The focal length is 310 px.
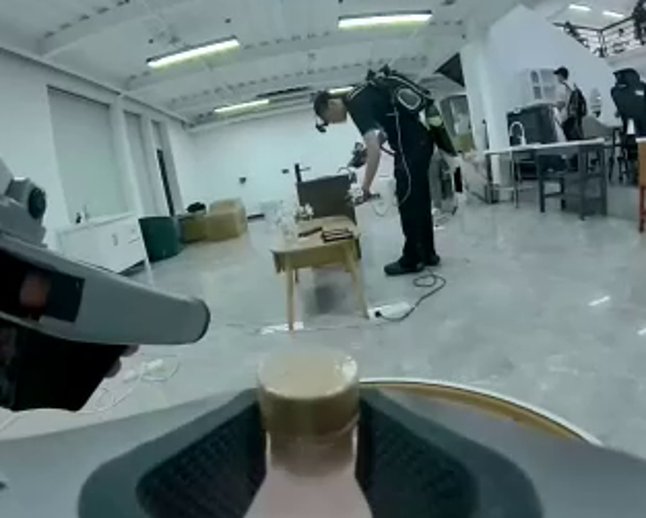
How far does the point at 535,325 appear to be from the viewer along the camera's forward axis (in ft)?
4.01

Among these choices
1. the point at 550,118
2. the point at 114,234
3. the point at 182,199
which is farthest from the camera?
the point at 182,199

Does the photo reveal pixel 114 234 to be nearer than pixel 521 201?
Yes

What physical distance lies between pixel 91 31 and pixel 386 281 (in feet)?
11.58

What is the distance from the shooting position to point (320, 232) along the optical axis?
1757 millimetres

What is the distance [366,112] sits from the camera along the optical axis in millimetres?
1792

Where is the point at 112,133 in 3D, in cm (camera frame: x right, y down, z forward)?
(-319.2, -186.2, 394.1)

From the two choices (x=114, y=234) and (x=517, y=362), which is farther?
(x=114, y=234)

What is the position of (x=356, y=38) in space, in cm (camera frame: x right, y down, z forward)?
(47.9, -309.3, 376.0)

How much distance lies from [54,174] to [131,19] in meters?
1.81

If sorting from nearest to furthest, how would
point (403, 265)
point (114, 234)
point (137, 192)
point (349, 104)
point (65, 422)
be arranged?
point (65, 422) < point (349, 104) < point (403, 265) < point (114, 234) < point (137, 192)

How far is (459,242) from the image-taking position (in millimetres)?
2613

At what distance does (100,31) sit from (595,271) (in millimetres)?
4425

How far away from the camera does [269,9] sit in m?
2.88

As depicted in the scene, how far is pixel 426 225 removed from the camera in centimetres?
205.0

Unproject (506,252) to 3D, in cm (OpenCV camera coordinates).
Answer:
(136.2, -3.0, 213.1)

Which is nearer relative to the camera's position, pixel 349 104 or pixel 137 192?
pixel 349 104

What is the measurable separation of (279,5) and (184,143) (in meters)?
2.90

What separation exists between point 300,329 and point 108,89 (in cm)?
464.5

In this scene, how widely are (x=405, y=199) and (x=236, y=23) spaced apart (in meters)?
3.07

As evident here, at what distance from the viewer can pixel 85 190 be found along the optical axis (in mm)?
3288

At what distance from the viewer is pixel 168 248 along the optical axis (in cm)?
415.6

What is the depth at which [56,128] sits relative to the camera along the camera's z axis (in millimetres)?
2752
